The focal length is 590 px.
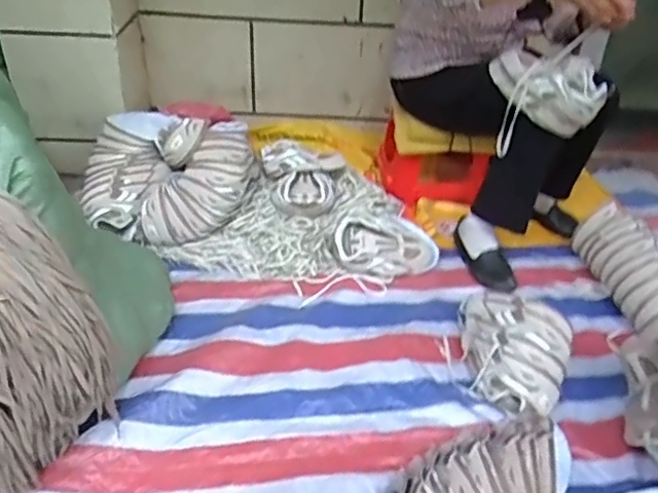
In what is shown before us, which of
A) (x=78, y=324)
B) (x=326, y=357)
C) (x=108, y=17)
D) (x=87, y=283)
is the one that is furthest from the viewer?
(x=108, y=17)

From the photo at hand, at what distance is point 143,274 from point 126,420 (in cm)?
29.0

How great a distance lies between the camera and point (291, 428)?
1107mm

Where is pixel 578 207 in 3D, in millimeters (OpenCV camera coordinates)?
(724, -112, 1706)

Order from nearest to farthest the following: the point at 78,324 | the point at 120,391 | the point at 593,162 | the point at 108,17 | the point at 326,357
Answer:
the point at 78,324, the point at 120,391, the point at 326,357, the point at 108,17, the point at 593,162

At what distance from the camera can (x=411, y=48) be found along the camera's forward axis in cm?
140.5

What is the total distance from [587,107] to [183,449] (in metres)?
1.02

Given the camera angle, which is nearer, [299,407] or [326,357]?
[299,407]

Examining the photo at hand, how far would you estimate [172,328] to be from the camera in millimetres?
1304

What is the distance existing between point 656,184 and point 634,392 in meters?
1.02

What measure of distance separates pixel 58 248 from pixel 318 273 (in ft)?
2.27

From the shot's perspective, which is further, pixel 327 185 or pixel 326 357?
pixel 327 185

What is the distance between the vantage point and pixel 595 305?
1375 mm

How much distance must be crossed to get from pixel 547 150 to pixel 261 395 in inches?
31.83

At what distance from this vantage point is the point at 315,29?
1.68 m

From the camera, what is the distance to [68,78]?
1.54 m

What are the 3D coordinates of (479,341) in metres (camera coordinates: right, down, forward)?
(0.297, 0.187, 1.167)

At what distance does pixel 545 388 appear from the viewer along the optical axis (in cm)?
106.1

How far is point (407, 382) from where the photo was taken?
117.4 cm

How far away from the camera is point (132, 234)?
143.0cm

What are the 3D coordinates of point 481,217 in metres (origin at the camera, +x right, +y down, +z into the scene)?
(0.380, -0.073, 1.468)

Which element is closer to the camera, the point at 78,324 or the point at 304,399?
the point at 78,324

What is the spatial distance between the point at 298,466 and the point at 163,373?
0.31m
